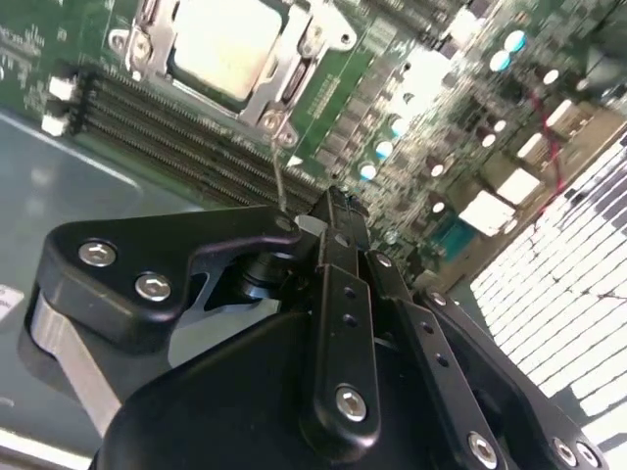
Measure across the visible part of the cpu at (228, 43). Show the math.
True span ≈ 4.3 cm
Edges: (176, 18), (264, 60)
Span in pixels = √((264 - 176)² + (60 - 18)²) = 98 px
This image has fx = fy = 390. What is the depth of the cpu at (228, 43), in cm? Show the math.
Depth = focal length · true span / span in pixels = 390 · 4.3 / 98 = 17.1 cm
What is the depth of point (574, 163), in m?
0.17
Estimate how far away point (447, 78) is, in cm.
18.6
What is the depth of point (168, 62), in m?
0.18
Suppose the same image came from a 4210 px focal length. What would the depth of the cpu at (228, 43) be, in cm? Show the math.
Depth = focal length · true span / span in pixels = 4210 · 4.3 / 98 = 184.7 cm
